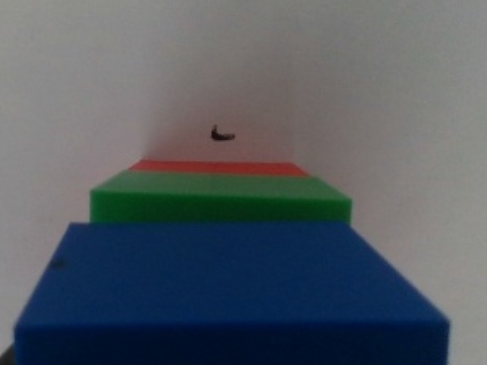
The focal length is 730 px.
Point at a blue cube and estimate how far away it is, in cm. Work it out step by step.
Location: (232, 344)
Edge pixels: (17, 356), (447, 356)
Size in the image = 447 - 17 = 430 px
Physical size ≈ 5.0 cm
Distance from the camera = focal length × physical size / size in the image = 730 × 5.0 / 430 = 8.5 cm
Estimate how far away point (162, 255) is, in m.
0.116
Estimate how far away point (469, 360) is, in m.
0.235
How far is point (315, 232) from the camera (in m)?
0.129
